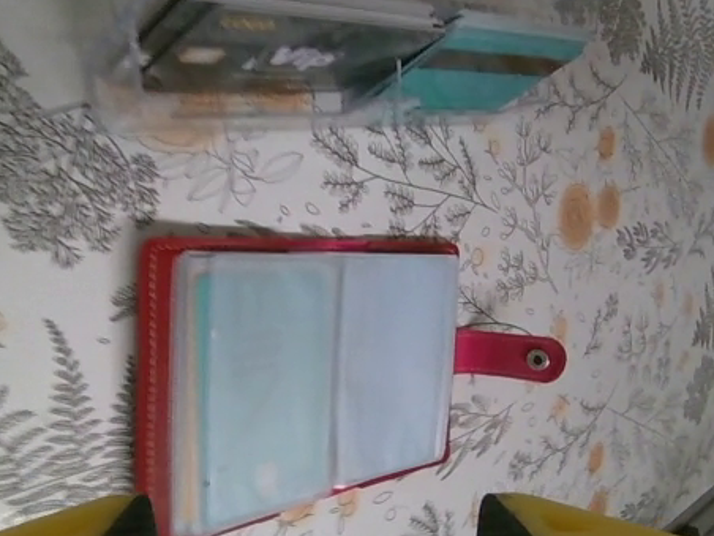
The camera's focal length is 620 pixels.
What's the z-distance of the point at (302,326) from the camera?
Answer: 22.2 centimetres
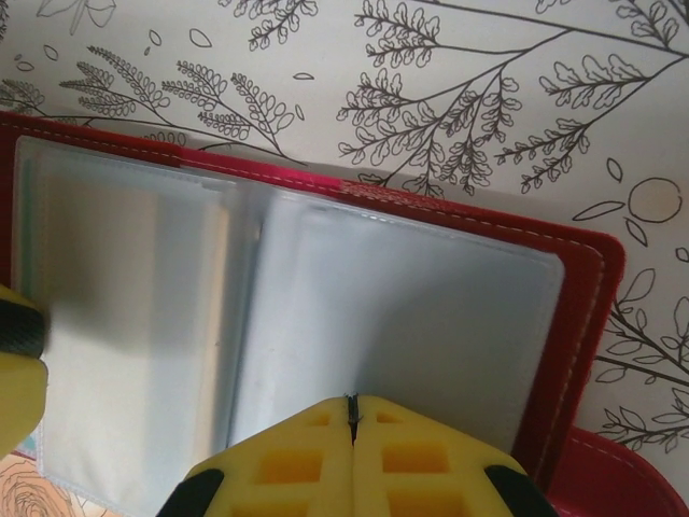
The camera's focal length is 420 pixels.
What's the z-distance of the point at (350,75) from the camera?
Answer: 9.4 centimetres
